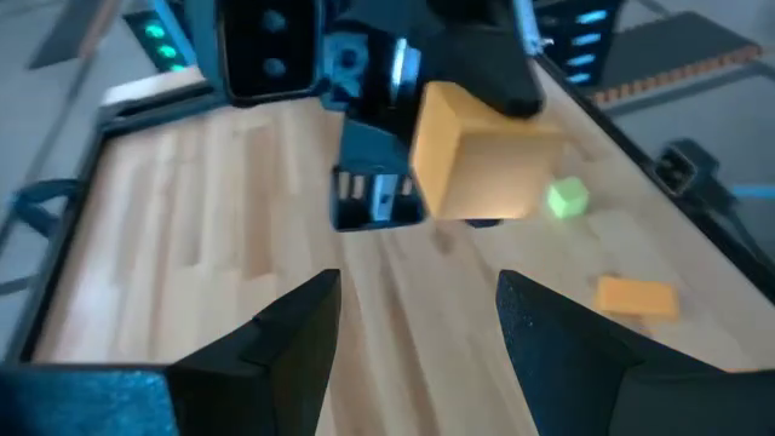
[request] If the left side of the image is trimmed away right up to the gripper, is the orange block at (625, 297) removed?
[reply] no
[request] In a 180-degree rotated copy of this photo, is the gripper to the left of the orange block at (625, 297)?
[reply] no
[request] Would a small pan to the right move the cube at (569, 194) closer to the edge of the picture?
[reply] no
